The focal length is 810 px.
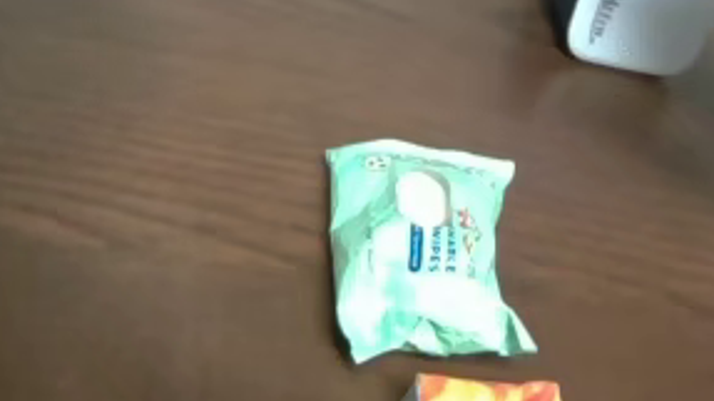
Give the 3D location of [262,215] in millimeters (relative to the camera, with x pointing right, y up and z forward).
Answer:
(-39, -7, 338)

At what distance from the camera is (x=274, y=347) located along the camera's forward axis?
28.9cm

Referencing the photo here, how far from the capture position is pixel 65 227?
30.9cm

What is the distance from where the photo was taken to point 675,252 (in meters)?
0.384

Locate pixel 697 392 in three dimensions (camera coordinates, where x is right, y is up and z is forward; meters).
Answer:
(0.138, -0.077, 0.318)

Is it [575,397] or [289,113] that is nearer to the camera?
[575,397]

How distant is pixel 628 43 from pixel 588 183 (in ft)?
0.415

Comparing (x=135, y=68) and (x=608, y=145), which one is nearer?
(x=135, y=68)

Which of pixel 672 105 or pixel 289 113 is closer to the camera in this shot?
pixel 289 113

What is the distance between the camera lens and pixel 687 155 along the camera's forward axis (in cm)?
45.1

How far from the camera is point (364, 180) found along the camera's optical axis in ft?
1.093

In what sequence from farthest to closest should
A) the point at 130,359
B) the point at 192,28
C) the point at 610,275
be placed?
the point at 192,28 > the point at 610,275 > the point at 130,359

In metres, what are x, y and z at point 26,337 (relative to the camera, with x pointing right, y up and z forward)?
(-0.110, -0.046, 0.270)

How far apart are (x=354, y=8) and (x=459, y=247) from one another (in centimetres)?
23.2

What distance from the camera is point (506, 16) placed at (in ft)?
1.741

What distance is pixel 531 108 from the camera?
45.1 cm

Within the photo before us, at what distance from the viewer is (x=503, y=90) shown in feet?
1.505

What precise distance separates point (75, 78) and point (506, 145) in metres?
0.212

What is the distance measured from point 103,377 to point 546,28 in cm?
37.6

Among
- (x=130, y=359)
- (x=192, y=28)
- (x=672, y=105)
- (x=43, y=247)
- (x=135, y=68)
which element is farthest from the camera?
(x=672, y=105)

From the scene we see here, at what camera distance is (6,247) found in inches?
11.65

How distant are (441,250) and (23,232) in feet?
0.510

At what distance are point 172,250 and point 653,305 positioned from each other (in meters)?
0.207
